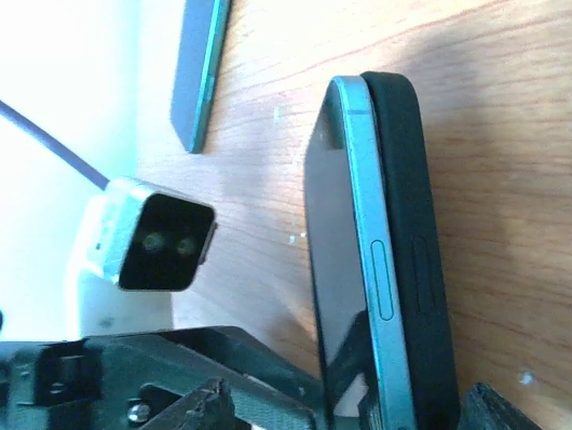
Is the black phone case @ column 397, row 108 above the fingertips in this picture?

Yes.

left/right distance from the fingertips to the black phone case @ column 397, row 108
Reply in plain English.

To be in line with the black phone case @ column 397, row 108, the fingertips should slide 1.1 centimetres to the right.

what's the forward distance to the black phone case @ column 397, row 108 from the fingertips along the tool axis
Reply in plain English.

Depth-wise, along the approach, the black phone case @ column 397, row 108 lies in front of the fingers by 3.9 centimetres.

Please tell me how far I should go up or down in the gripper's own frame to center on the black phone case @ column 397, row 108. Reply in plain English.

To line the gripper up with the black phone case @ column 397, row 108 in its own frame, it must move 5.7 centimetres up.

